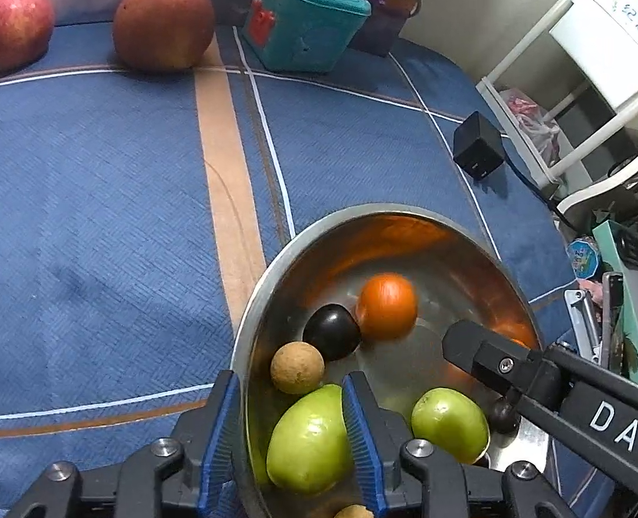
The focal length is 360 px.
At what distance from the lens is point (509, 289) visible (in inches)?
9.33

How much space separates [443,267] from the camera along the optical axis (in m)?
0.239

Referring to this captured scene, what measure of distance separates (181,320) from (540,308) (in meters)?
0.322

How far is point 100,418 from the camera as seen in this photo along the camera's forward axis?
0.404 feet

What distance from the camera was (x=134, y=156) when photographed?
0.182 meters

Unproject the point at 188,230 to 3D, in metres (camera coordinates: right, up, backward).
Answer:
(-0.068, 0.016, -0.178)

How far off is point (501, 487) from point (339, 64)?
0.361m

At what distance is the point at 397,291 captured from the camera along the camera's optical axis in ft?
0.574

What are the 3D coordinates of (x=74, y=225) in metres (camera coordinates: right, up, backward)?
(-0.124, 0.019, -0.151)

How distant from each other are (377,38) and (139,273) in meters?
0.363

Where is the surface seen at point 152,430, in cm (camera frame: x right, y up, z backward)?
(-7.2, -7.5, -13.1)

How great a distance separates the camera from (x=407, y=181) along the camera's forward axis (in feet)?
0.919

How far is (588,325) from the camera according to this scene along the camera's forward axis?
1.091 ft

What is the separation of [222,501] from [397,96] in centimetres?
37.4

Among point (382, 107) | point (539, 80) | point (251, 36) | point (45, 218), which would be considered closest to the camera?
point (45, 218)

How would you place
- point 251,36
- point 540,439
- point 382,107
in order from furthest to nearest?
point 382,107 > point 251,36 > point 540,439

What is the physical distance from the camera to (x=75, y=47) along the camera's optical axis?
0.653 ft

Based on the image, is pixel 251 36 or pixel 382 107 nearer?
pixel 251 36

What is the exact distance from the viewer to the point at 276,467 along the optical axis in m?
0.125

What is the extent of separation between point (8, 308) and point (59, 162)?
88 mm

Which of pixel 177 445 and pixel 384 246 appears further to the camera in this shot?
pixel 384 246

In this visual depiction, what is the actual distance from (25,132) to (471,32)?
59.9 centimetres

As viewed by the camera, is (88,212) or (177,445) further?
(88,212)
